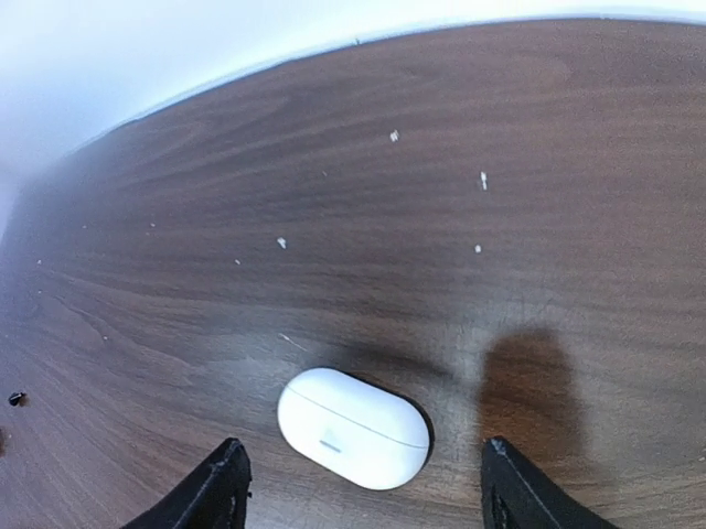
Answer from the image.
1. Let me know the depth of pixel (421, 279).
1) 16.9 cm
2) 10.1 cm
1
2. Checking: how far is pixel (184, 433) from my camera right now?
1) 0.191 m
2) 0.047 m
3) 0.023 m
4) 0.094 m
1
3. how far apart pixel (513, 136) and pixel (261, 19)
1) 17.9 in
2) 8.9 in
2
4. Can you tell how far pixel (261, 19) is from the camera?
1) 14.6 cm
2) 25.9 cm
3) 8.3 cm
2
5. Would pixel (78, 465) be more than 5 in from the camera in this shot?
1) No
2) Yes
2
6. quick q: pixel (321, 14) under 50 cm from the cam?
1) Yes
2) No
1
